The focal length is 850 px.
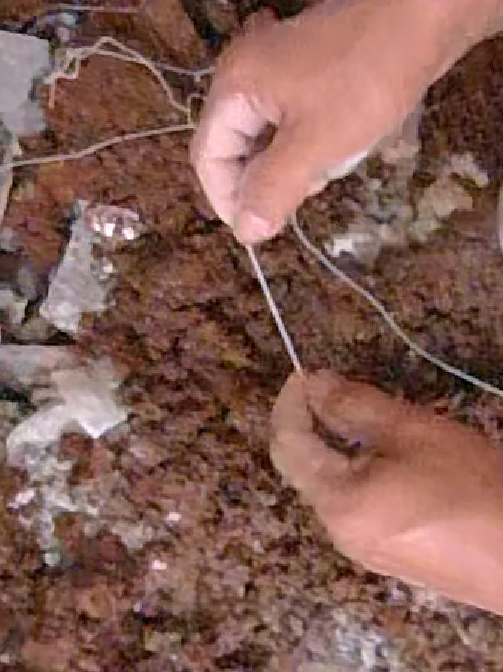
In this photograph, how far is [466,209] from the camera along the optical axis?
0.543 m

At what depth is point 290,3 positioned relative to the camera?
0.550 m

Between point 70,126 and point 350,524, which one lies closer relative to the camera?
point 350,524

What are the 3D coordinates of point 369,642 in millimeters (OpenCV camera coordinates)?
(65, 171, 518)

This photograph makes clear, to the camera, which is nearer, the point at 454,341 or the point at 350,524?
the point at 350,524

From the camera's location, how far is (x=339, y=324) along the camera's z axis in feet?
1.764

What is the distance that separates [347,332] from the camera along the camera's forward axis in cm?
53.7

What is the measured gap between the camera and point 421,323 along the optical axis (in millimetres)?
541

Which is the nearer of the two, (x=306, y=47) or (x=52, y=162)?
(x=306, y=47)

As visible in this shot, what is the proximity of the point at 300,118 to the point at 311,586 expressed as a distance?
11.65 inches

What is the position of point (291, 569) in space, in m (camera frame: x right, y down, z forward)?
(0.022, 0.130, 0.510)

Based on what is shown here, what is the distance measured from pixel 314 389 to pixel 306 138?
0.123m

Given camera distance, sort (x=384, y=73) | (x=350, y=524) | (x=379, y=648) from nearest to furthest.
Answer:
(x=384, y=73)
(x=350, y=524)
(x=379, y=648)

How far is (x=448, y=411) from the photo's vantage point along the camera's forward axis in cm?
51.4

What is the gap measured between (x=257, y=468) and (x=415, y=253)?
0.169 meters

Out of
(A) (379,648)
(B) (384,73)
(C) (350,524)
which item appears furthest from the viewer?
(A) (379,648)

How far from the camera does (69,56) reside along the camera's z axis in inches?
20.11

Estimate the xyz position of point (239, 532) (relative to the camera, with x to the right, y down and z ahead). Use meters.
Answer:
(-0.008, 0.110, 0.508)

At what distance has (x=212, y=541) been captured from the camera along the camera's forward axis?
510 mm

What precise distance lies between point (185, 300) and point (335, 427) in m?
0.174

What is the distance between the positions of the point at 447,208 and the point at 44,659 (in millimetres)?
362

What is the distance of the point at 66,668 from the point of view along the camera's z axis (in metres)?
0.507

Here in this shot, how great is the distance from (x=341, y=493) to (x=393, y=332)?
0.209m
